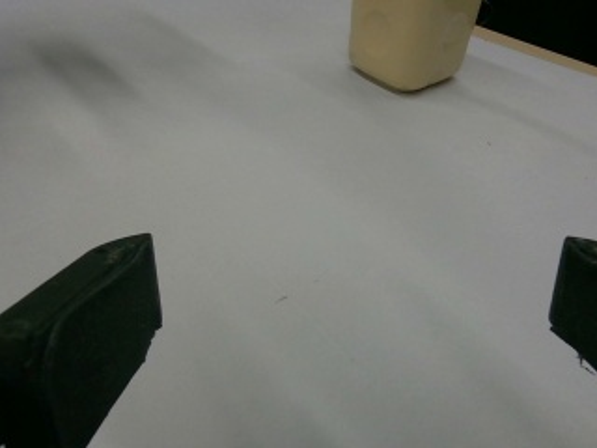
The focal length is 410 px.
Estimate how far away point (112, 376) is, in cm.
6.9
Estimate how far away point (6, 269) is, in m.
0.191
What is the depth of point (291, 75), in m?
0.355
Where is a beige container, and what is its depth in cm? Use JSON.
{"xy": [409, 32], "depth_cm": 30.0}
